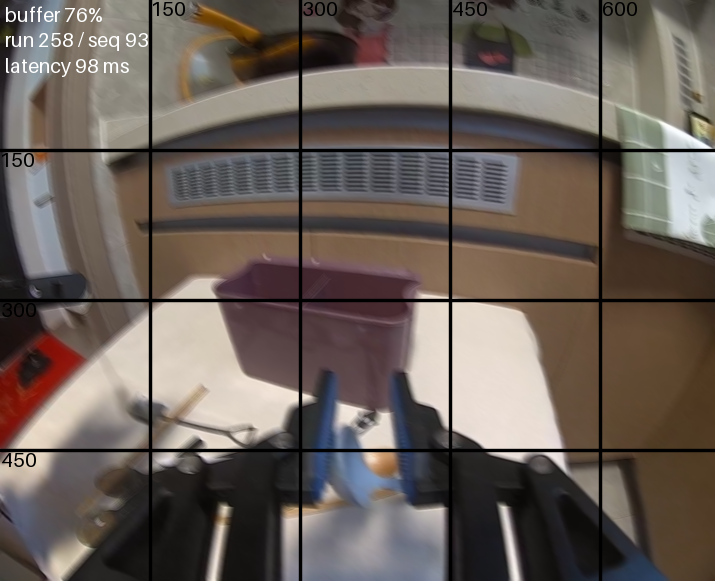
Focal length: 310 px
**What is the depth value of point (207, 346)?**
36.1 cm.

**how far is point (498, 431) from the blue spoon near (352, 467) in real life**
19.8 cm.

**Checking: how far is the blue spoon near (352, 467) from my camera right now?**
10.2 cm.

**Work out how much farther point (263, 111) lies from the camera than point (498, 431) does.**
13.0 cm.

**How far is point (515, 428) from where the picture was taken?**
23.8 cm.

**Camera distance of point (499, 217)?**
38.0 cm.

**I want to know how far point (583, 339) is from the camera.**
41.1 cm.

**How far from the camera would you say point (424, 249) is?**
43.0 cm.

